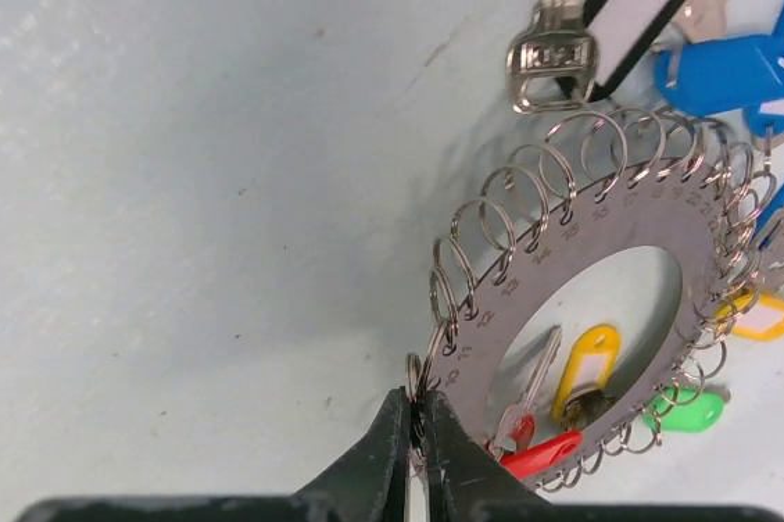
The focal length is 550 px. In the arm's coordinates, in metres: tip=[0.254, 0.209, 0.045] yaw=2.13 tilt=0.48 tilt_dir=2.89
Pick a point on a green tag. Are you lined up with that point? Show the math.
Green tag: pixel (695, 417)
Where the gripper would land: (383, 339)
Offset right in the picture ≈ 0.151 m
Offset up in the picture ≈ -0.077 m
Picture right, in the arm's axes = (cos(yaw), sin(yaw)) = (cos(2.13), sin(2.13)) = (-0.531, 0.848)
Picture up, in the arm's axes = (-sin(yaw), cos(yaw)) = (-0.848, -0.531)
Move = offset right · picture right + offset up · picture up = 0.151 · (-0.531, 0.848) + (-0.077) · (-0.848, -0.531) = (-0.015, 0.169) m
Goal = tip + move = (0.254, 0.209) + (-0.015, 0.169) = (0.239, 0.378) m
Length of the move = √((-0.015)² + 0.169²) = 0.170 m
Lined up (within 0.02 m)? 0.170 ≥ 0.02, so no
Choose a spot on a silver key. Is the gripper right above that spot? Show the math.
Silver key: pixel (557, 49)
Where the gripper would land: (383, 339)
Offset right in the picture ≈ 0.051 m
Offset up in the picture ≈ 0.081 m
Picture right, in the arm's axes = (cos(yaw), sin(yaw)) = (cos(2.13), sin(2.13)) = (-0.531, 0.848)
Picture up, in the arm's axes = (-sin(yaw), cos(yaw)) = (-0.848, -0.531)
Move = offset right · picture right + offset up · picture up = 0.051 · (-0.531, 0.848) + 0.081 · (-0.848, -0.531) = (-0.096, 0.000) m
Goal = tip + move = (0.254, 0.209) + (-0.096, 0.000) = (0.158, 0.209) m
Length of the move = √((-0.096)² + 0.000²) = 0.096 m
Lined up (within 0.02 m)? 0.096 ≥ 0.02, so no
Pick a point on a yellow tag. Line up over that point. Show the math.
Yellow tag: pixel (597, 347)
Where the gripper would land: (383, 339)
Offset right in the picture ≈ 0.086 m
Offset up in the picture ≈ -0.023 m
Picture right, in the arm's axes = (cos(yaw), sin(yaw)) = (cos(2.13), sin(2.13)) = (-0.531, 0.848)
Picture up, in the arm's axes = (-sin(yaw), cos(yaw)) = (-0.848, -0.531)
Move = offset right · picture right + offset up · picture up = 0.086 · (-0.531, 0.848) + (-0.023) · (-0.848, -0.531) = (-0.026, 0.085) m
Goal = tip + move = (0.254, 0.209) + (-0.026, 0.085) = (0.228, 0.294) m
Length of the move = √((-0.026)² + 0.085²) = 0.089 m
Already lined up (within 0.02 m)? 0.089 ≥ 0.02, so no
